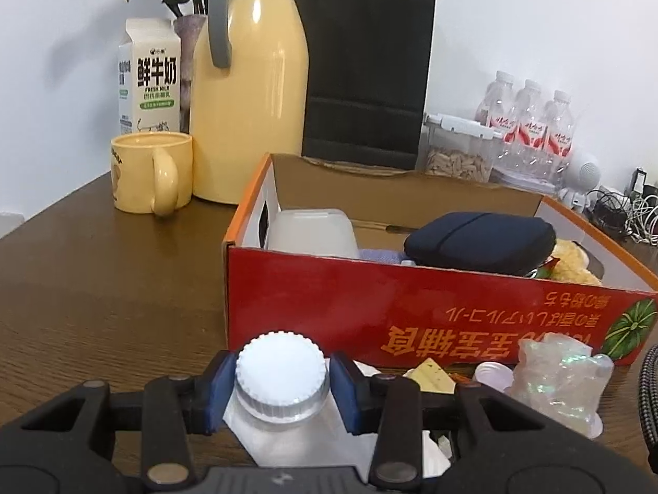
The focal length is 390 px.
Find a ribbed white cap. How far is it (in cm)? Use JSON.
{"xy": [281, 370], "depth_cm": 15.0}
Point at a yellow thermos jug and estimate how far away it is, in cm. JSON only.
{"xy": [249, 54], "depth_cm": 36.7}
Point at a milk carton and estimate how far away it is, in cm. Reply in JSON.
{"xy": [151, 47], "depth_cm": 43.9}
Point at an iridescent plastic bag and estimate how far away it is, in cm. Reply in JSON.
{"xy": [557, 375], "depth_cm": 13.9}
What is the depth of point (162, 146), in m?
0.374
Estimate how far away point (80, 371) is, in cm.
19.4
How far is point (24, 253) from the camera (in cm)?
30.7
